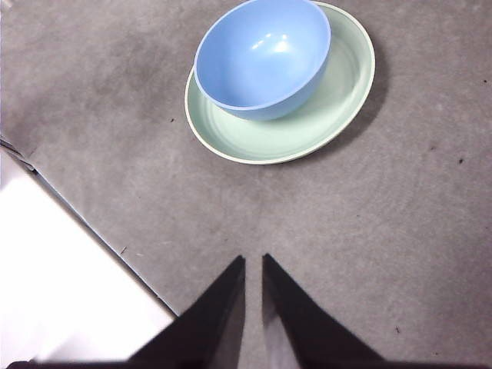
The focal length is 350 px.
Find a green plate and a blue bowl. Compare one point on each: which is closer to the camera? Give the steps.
Green plate: pixel (286, 138), depth ~ 34.7 cm
Blue bowl: pixel (262, 57), depth ~ 38.4 cm
Comparison: 34.7 < 38.4
Closer: green plate
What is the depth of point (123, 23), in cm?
51.3
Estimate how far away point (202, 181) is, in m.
0.367
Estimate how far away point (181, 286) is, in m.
0.329
